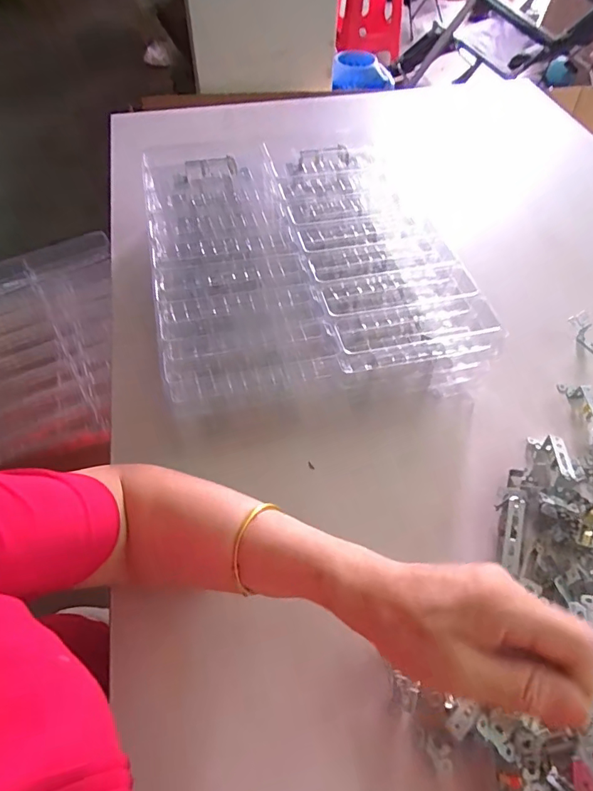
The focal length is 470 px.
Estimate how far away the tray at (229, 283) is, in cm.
54.7
